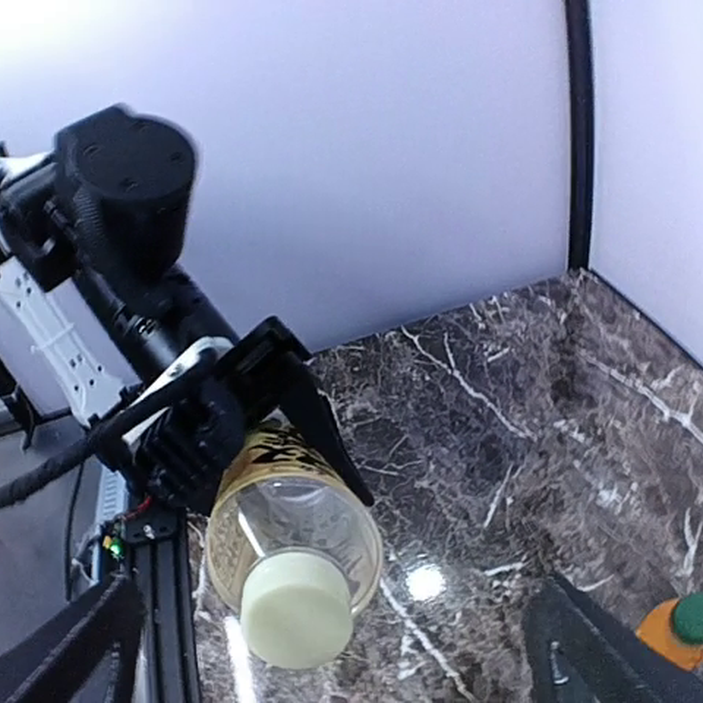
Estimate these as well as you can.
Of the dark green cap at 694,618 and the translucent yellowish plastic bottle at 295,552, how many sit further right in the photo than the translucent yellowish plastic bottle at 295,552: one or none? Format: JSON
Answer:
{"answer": "one"}
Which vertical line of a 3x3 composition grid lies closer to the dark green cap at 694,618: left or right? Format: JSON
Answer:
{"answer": "right"}
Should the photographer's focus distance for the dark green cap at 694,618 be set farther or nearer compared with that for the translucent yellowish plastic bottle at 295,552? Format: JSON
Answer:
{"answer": "farther"}
